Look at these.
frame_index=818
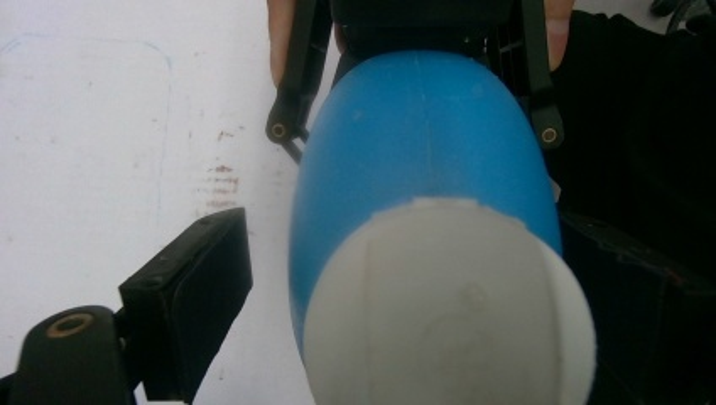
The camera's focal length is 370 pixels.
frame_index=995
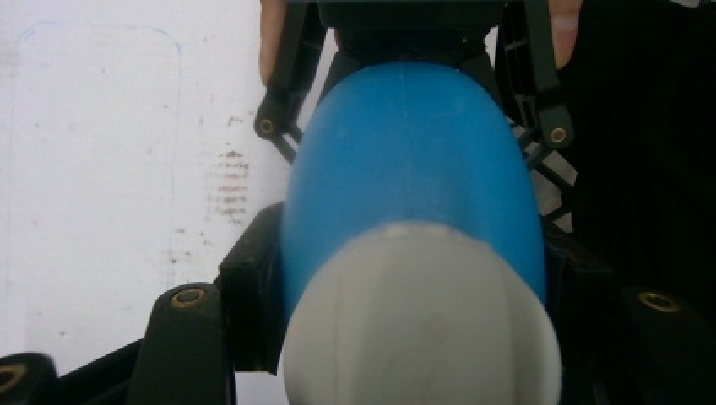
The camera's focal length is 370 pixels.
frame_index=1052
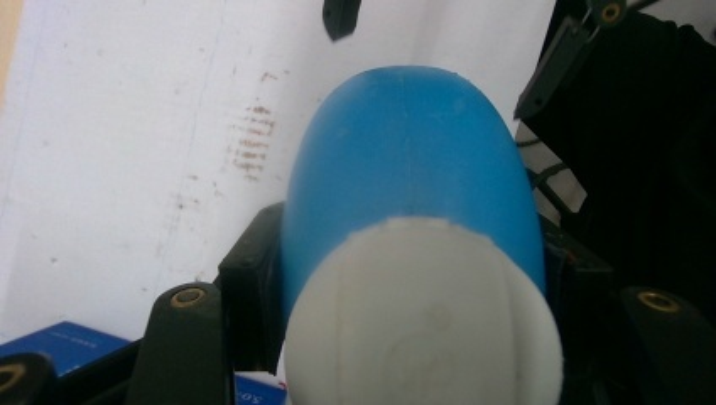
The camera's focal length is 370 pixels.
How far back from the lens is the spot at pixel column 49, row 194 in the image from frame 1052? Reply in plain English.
In camera coordinates, the spot at pixel column 49, row 194 in the image from frame 1052 has a depth of 37.3cm.
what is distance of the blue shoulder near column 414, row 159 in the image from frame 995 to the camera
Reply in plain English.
The blue shoulder near column 414, row 159 in the image from frame 995 has a depth from the camera of 6.4cm.
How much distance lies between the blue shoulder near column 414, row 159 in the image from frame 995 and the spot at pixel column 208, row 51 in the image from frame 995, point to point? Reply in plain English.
In the real scene, the blue shoulder near column 414, row 159 in the image from frame 995 and the spot at pixel column 208, row 51 in the image from frame 995 are separated by 36.0cm, point to point.
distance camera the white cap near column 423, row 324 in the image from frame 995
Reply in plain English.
Relative to the camera, the white cap near column 423, row 324 in the image from frame 995 sits at a depth of 5.3cm.
